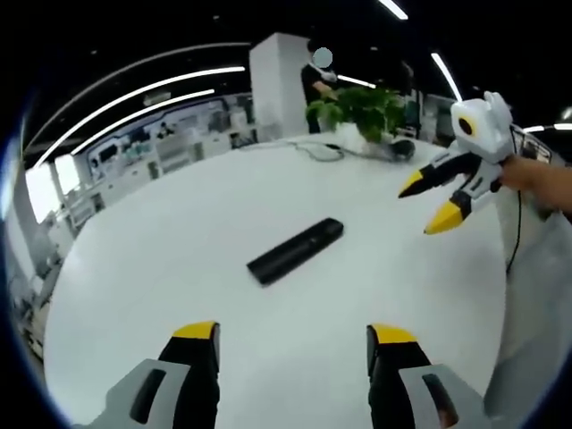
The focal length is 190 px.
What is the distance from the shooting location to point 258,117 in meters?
2.87

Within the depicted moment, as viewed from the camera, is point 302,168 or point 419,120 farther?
point 419,120

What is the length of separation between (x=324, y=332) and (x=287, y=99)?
116.98 inches

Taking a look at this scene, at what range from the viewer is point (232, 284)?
0.22 m

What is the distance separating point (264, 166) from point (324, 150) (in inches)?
11.19

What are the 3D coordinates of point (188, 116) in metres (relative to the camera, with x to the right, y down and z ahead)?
(-2.243, -2.352, 2.958)

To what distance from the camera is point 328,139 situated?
94.4 centimetres

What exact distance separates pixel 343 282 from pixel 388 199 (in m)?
0.24

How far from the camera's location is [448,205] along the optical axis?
0.16 meters

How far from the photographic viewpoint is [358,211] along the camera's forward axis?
1.090 ft

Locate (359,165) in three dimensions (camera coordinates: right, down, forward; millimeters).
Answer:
(202, -201, 552)

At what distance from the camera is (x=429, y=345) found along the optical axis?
12.7 cm

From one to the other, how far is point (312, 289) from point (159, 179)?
0.87 meters

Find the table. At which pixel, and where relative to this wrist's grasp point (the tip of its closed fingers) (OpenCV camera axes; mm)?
(161, 240), offset (-259, -29, 176)

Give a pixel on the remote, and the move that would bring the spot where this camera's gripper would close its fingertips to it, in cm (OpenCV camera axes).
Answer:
(297,250), offset (0.4, -2.3, 11.9)

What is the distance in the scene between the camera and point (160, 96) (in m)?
2.52

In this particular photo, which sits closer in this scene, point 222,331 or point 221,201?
point 222,331

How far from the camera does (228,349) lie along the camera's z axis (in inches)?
5.85

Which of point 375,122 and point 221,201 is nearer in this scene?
point 221,201
